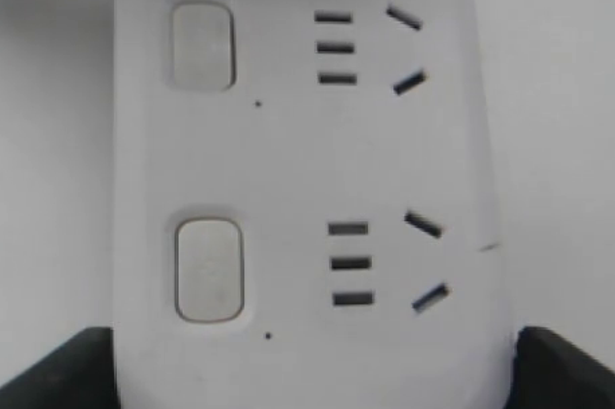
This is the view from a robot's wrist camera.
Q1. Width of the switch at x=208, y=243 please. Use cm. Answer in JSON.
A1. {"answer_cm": 1.1}

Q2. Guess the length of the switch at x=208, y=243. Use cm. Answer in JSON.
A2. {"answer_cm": 1.7}

